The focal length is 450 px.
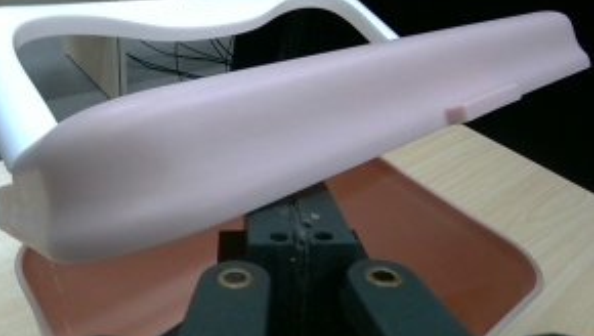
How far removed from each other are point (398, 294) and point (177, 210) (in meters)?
0.04

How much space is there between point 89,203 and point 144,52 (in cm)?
214.2

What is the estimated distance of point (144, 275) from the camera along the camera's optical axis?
11.11 inches

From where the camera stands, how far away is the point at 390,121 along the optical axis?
0.12 m

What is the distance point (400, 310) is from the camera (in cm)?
6.5

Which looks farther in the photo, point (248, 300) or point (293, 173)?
point (293, 173)

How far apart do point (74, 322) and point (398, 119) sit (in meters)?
0.23

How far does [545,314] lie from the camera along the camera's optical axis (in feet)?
1.30

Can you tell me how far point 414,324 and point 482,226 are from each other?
0.693 feet

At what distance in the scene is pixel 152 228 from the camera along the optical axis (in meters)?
0.08

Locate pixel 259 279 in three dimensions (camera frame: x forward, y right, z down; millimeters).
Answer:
(71, -6, 18)

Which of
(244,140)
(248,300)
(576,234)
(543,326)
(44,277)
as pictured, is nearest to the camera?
(248,300)

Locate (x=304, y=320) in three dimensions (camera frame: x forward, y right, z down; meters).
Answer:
(0.082, 0.001, 0.028)

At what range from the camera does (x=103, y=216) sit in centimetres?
7.4

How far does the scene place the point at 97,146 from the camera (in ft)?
0.24

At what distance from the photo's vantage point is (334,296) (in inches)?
3.22

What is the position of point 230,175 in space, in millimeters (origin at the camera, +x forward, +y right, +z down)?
(85, -13, 1)

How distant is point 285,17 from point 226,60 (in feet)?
2.13

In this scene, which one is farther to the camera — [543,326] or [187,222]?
[543,326]

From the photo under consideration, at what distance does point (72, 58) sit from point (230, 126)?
215.3 centimetres

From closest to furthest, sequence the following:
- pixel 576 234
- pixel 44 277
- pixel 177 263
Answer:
pixel 44 277, pixel 177 263, pixel 576 234

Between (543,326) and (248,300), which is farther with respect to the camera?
(543,326)

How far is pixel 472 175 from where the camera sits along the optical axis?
0.54 metres
